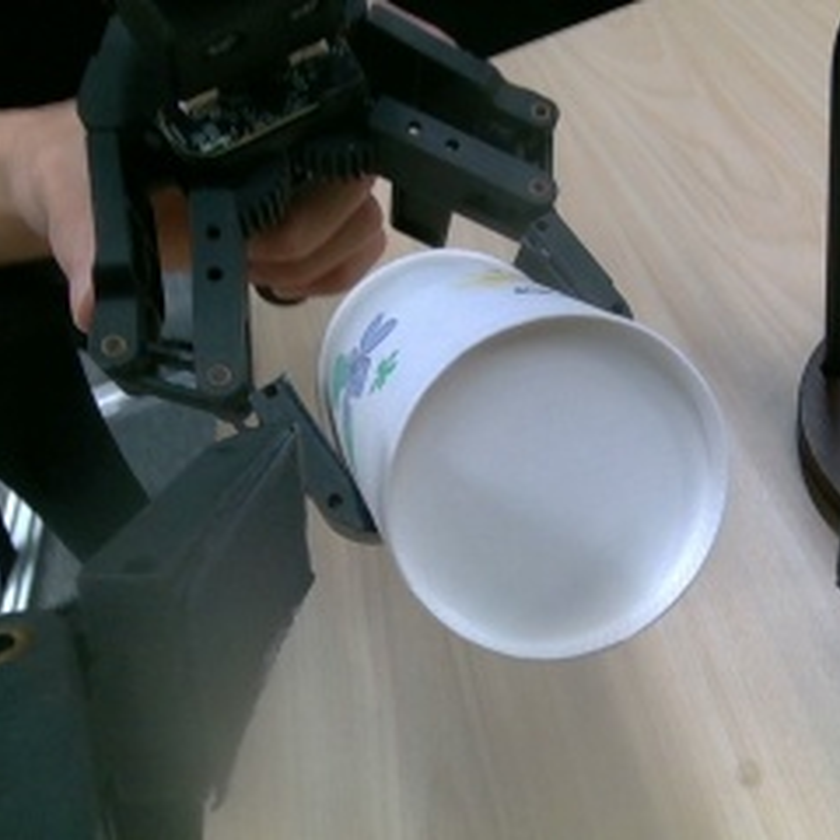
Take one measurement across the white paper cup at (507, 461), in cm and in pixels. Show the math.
Physical size ≈ 4.9 cm
Edges: (438, 614), (580, 302)
Apparent size = √((580 - 438)² + (614 - 302)²) = 343 px
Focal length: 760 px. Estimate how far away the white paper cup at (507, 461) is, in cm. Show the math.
Depth = focal length · physical size / apparent size = 760 · 4.9 / 343 = 10.9 cm
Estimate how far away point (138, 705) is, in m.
0.06
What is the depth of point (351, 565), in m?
0.26
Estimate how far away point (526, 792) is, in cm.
20.1
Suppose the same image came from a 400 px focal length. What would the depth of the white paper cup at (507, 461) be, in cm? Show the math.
Depth = focal length · physical size / apparent size = 400 · 4.9 / 343 = 5.7 cm
